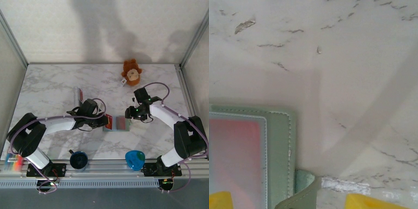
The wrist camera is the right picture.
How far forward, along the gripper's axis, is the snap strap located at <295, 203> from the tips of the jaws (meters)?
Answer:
0.015 meters
